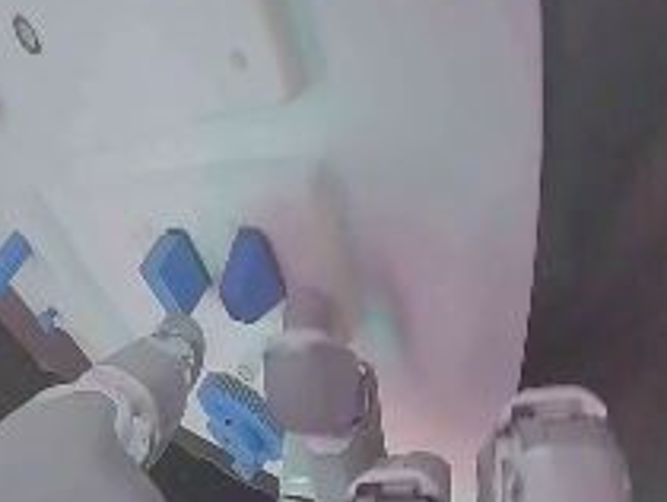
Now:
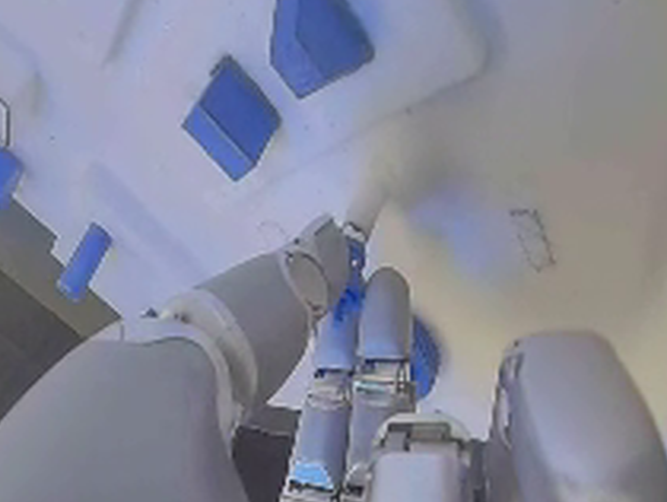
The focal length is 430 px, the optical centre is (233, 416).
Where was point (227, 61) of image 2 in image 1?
[183, 235]
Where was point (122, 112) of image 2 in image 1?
[75, 183]
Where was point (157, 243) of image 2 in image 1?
[73, 272]
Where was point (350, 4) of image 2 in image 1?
[285, 265]
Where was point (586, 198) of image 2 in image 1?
[405, 413]
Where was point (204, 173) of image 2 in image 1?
[135, 261]
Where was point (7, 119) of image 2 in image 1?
out of view
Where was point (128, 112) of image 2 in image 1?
[81, 187]
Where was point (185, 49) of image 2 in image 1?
[151, 196]
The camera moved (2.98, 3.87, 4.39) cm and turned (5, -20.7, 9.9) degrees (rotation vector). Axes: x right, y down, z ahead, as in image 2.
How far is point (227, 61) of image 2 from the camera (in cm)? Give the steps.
In image 1: (183, 235)
Lens distortion: too large to triangulate
Depth ~ 10.4 cm
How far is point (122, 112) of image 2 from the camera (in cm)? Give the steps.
In image 1: (75, 183)
Lens distortion: too large to triangulate
Depth ~ 15.6 cm
